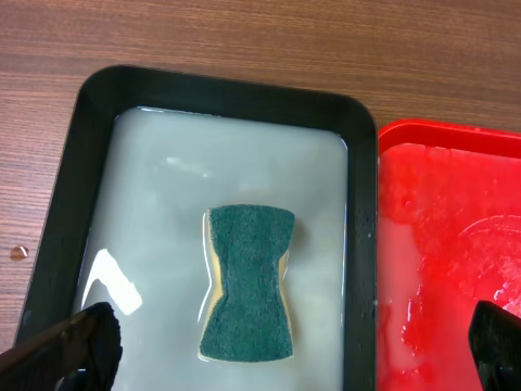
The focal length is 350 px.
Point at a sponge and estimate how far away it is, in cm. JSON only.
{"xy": [246, 332], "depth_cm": 19.7}
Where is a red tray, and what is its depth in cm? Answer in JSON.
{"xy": [509, 207], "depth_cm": 27.6}
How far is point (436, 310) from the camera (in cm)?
24.6
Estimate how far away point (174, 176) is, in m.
0.244
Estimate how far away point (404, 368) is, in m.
0.233
